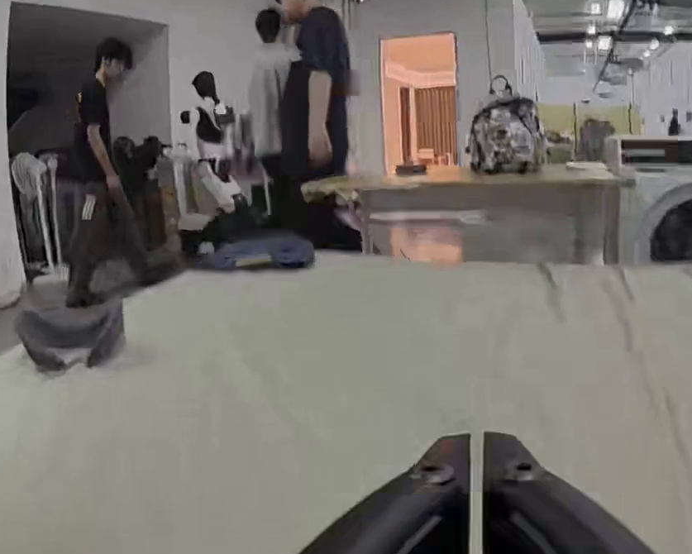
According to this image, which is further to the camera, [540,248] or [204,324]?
[540,248]

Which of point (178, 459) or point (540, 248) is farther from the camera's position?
point (540, 248)

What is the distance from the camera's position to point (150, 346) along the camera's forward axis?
27.47 inches

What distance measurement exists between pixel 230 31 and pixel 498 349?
6.03 m

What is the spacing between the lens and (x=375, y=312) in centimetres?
78.0

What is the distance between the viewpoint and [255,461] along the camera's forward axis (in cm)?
43.2

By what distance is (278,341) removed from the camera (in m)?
0.70

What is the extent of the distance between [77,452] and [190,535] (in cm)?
19.1

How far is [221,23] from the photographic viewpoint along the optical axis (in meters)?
5.28

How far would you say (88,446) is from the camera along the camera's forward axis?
17.98 inches

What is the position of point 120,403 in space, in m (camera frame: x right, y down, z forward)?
(-0.282, 0.156, 0.539)

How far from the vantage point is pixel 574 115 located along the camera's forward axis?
6.58 metres

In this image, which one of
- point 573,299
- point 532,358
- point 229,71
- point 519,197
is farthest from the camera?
point 229,71

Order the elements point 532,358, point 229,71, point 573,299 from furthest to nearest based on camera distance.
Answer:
point 229,71
point 573,299
point 532,358

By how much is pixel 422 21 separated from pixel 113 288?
529.8 centimetres

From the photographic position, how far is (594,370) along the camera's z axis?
0.51 metres

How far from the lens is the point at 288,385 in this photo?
0.57m

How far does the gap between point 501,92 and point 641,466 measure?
1381 millimetres

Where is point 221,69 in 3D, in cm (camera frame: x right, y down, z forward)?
(-163.0, -246.2, 538.6)

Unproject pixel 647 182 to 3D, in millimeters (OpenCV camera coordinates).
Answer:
(946, -293, 1254)

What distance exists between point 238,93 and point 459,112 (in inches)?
118.42

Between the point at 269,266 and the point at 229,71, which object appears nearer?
the point at 269,266

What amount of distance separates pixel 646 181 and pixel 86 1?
4.88 m
